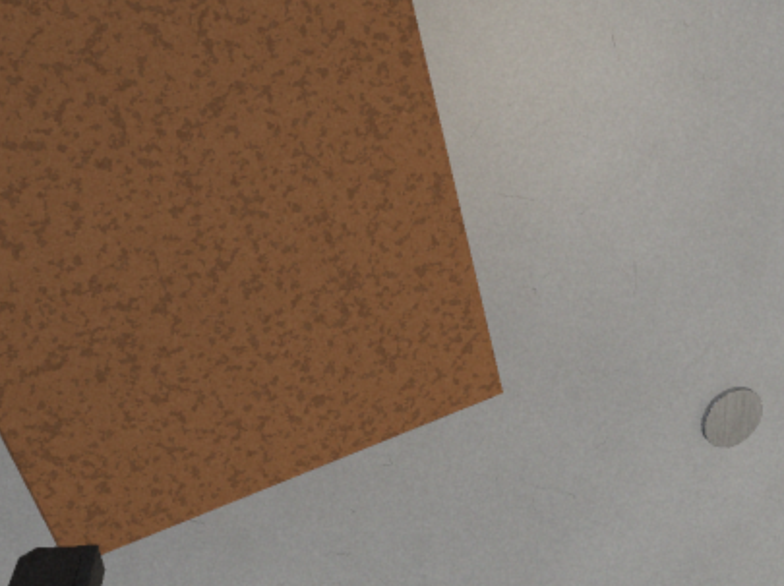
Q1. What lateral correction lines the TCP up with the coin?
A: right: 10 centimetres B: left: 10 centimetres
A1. A

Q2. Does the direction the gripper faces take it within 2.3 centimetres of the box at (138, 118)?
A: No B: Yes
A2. A

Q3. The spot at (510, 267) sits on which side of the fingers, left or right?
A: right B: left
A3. A

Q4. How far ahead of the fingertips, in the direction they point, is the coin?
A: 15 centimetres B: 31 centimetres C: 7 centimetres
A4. A

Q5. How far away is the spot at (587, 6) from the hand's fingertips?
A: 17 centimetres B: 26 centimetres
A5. A

